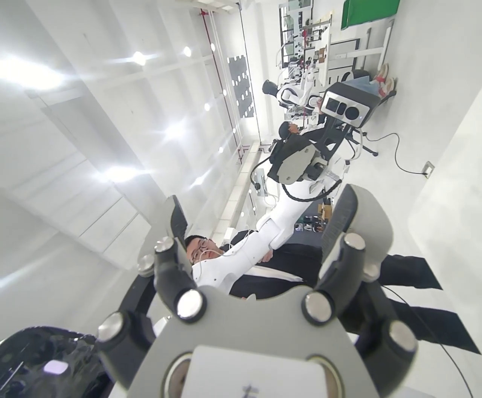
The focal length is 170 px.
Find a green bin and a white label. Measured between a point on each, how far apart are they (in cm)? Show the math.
Green bin: pixel (357, 11), depth ~ 167.3 cm
White label: pixel (218, 372), depth ~ 4.3 cm
Difference across the image ~ 205.7 cm
Depth difference = 167.3 - 4.3 = 163.0 cm
Total distance = sqrt(difference across the image**2 + depth difference**2) = sqrt(205.7**2 + 163.0**2) = 262.5 cm
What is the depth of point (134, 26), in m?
3.876
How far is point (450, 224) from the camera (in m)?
0.317
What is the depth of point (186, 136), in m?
5.152
